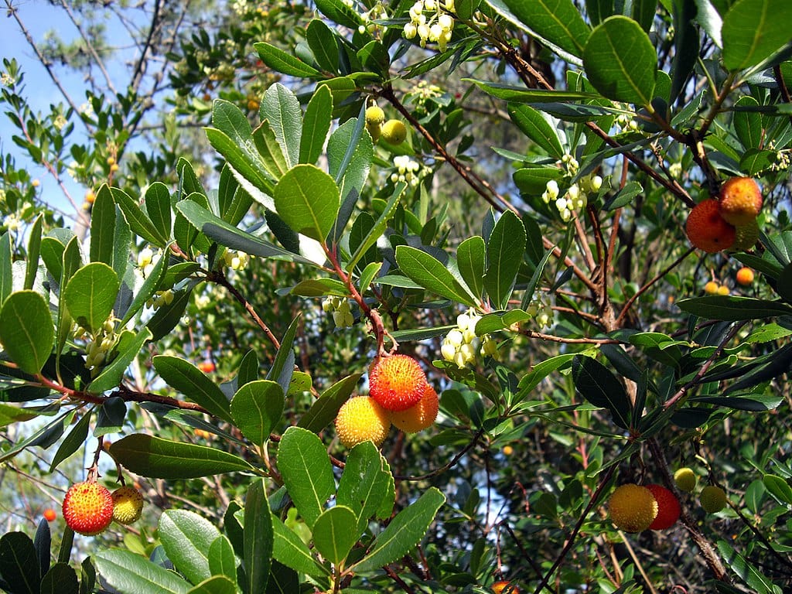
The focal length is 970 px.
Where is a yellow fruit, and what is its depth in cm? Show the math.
Position in the image: (362, 422)
Edge pixels: (336, 422), (390, 422)
Size in the image = 390 - 336 = 54 px
Actual size: about 2.2 cm
Distance = focal length * actual size / size in the image = 970 * 2.2 / 54 = 39.5 cm
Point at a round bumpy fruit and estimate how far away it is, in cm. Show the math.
Position in the image: (397, 382)
Edge pixels: (368, 377), (425, 387)
Size in the image = sqrt((425 - 368)^2 + (387 - 377)^2) = 58 px
Actual size: about 2.3 cm
Distance = focal length * actual size / size in the image = 970 * 2.3 / 58 = 38.5 cm
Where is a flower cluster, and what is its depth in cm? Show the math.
Position in the image: (466, 341)
Edge pixels: (445, 359), (481, 318)
Size in the image = sqrt((481 - 445)^2 + (359 - 318)^2) = 55 px
Actual size: about 2.4 cm
Distance = focal length * actual size / size in the image = 970 * 2.4 / 55 = 42.3 cm
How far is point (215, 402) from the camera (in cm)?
38.4
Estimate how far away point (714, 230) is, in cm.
38.5
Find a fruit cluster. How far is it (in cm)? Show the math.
Position in the image: (389, 403)
Edge pixels: (338, 438), (425, 377)
Size in the image = sqrt((425 - 338)^2 + (438 - 377)^2) = 106 px
Actual size: about 4.3 cm
Distance = focal length * actual size / size in the image = 970 * 4.3 / 106 = 39.3 cm
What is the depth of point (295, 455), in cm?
36.0
